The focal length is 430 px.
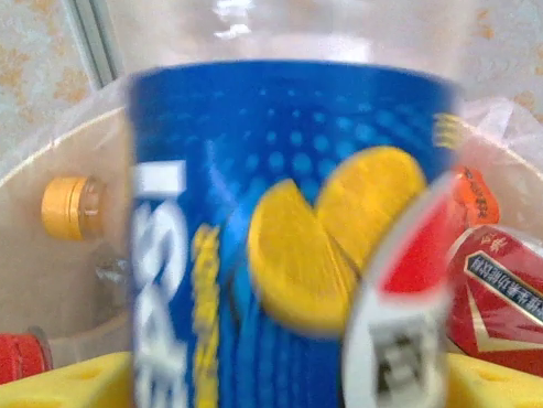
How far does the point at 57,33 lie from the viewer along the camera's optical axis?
543 mm

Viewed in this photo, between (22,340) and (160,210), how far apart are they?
7.3 centimetres

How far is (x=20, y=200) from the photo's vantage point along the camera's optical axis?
0.640 ft

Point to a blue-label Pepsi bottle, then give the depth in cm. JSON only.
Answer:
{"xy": [283, 236], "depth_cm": 6.2}

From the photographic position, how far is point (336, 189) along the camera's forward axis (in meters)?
0.063

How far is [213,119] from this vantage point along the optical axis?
0.208 ft

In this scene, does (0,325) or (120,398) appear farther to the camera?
(0,325)

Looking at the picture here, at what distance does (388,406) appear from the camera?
6.7cm

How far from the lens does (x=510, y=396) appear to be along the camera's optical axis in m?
0.069

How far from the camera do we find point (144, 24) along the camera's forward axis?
522mm

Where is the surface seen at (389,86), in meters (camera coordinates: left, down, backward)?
(-0.018, -0.018, -0.065)

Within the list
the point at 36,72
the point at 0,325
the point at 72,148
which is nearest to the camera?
the point at 0,325

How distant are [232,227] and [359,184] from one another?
20 millimetres

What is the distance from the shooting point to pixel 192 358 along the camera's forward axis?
65mm

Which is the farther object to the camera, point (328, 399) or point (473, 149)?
point (473, 149)

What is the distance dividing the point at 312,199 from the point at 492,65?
32.8cm

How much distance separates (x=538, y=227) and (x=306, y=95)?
0.570ft

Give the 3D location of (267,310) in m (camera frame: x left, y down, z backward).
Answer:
(0.001, 0.015, -0.062)
